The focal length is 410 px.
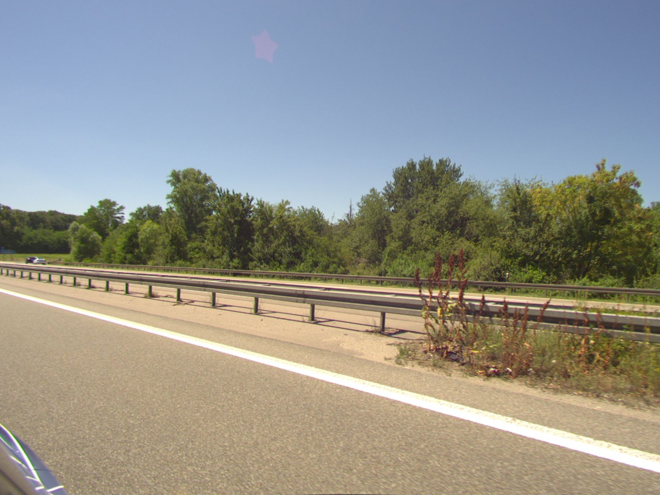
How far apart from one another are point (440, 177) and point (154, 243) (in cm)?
5003

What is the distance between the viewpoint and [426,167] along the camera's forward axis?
6051 cm

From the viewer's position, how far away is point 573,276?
25.7m

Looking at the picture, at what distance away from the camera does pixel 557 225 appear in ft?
85.1

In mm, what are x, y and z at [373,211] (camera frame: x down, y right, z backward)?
(-5290, 6773, -62506)

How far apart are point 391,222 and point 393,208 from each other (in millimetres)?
8088

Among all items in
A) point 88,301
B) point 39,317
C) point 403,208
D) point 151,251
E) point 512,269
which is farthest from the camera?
point 151,251

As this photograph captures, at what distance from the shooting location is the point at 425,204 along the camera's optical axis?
5505 cm

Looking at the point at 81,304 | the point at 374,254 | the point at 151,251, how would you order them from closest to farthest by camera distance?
the point at 81,304, the point at 374,254, the point at 151,251

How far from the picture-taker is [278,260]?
145 ft

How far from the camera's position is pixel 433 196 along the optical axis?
58.4m

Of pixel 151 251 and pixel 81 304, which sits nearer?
pixel 81 304

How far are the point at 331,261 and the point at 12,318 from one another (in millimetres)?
31483

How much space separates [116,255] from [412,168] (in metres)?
54.0

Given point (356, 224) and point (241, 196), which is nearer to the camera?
point (241, 196)

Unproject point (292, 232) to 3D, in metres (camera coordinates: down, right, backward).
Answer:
(-1.51, -3.92, -43.56)

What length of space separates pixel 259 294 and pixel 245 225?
39131 millimetres

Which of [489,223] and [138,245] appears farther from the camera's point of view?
[138,245]

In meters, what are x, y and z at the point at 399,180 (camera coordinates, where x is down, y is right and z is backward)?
(-10.14, 10.83, -63.14)

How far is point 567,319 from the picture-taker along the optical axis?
4.87 metres

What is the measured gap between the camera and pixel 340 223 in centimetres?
7384

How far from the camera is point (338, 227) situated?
2678 inches

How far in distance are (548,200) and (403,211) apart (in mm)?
33402
